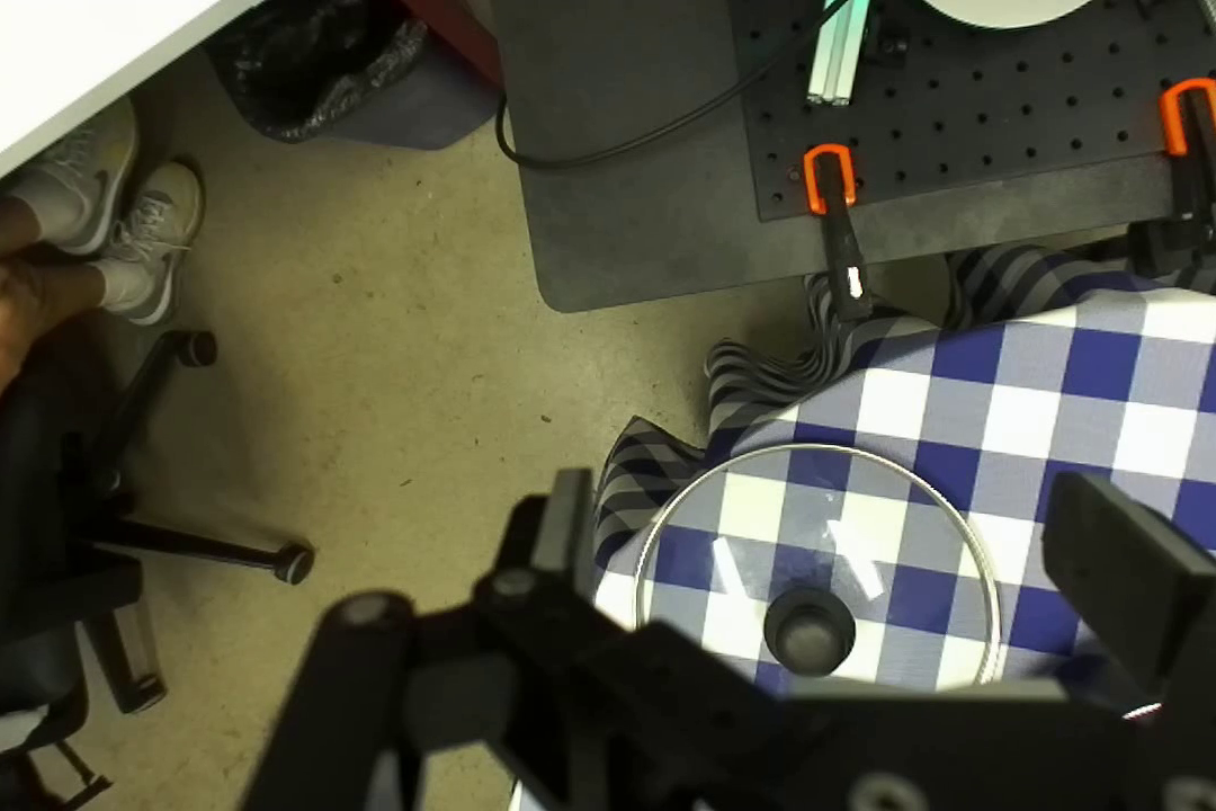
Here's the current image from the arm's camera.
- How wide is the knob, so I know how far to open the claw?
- approximately 62 mm
